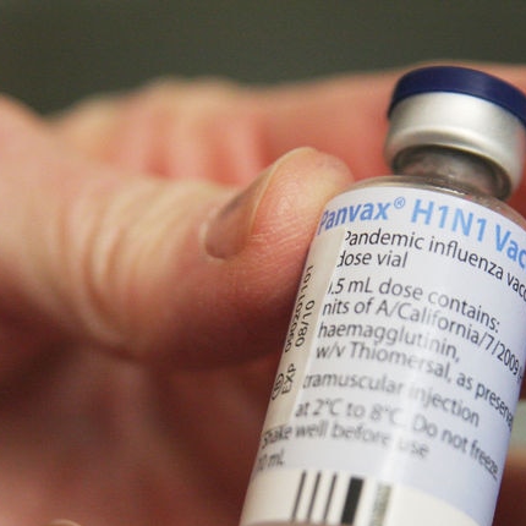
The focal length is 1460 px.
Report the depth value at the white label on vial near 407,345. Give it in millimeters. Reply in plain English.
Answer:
Looking through the camera, the white label on vial near 407,345 is about 190 mm away.
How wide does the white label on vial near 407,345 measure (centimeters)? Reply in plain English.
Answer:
The breadth of the white label on vial near 407,345 is about 3.1 cm.
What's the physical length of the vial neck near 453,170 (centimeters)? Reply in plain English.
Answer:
Along its longest axis, the vial neck near 453,170 measures 1.7 cm.
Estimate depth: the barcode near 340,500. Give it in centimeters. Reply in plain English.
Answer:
The barcode near 340,500 has a depth from the camera of 18.5 cm.
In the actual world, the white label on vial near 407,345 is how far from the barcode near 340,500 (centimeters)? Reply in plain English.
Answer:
The white label on vial near 407,345 and the barcode near 340,500 sit about 2.2 cm from each other.
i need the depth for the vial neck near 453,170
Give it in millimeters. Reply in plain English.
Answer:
From where the picture was taken, the vial neck near 453,170 is about 210 mm away.
